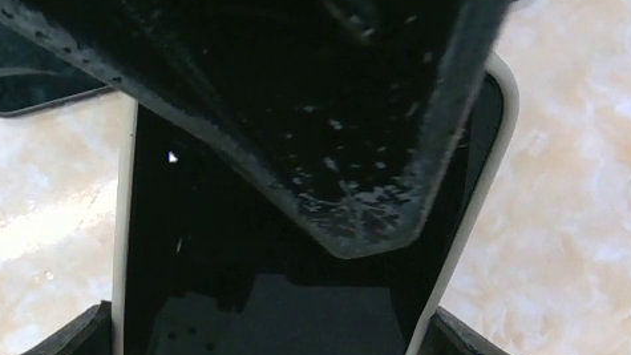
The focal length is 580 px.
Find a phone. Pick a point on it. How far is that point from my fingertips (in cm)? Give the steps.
Where the fingertips would meet: pixel (271, 318), depth ≈ 14.9 cm
Phone: pixel (269, 331), depth ≈ 13.4 cm
Ahead = object depth - fingertip depth = 13.4 - 14.9 = -1.5 cm
Right of the fingertips ≈ 0.0 cm
Down from the fingertips ≈ 0.1 cm
Total distance = √(ahead² + right² + down²) = √((-1.5)² + 0.0² + 0.1²) = 1.5 cm
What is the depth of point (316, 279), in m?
0.13
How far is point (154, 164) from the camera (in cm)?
11.3
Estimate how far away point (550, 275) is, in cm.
33.2
